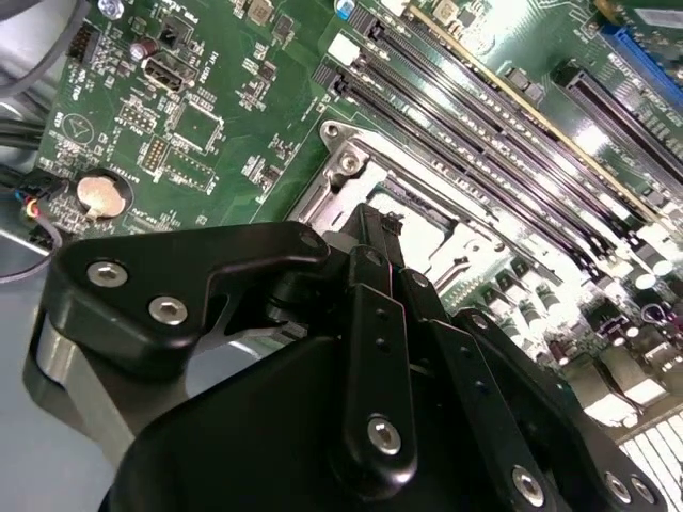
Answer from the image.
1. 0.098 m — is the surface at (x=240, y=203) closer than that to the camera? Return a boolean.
false
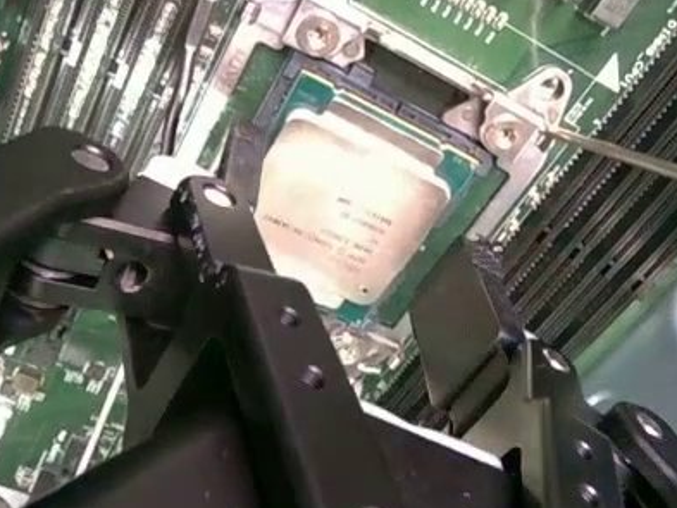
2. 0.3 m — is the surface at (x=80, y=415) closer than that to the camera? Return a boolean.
true
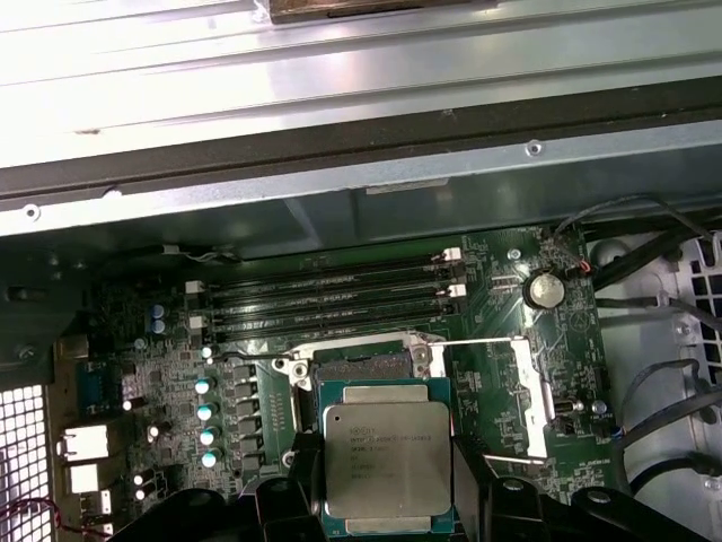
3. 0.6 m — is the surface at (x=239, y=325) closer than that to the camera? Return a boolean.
true
